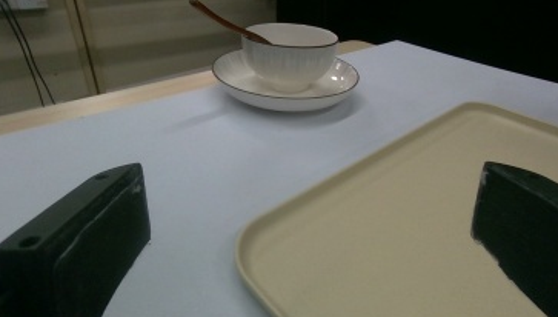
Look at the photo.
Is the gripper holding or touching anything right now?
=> No, the gripper's jaws are open and nothing is held between them.
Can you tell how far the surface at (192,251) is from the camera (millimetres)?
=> 211 millimeters
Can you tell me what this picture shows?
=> Two dark gripper jaws reach over a table with a white covering, where a beige tray lies near a white bowl on a saucer with a brown-handled utensil resting in it.
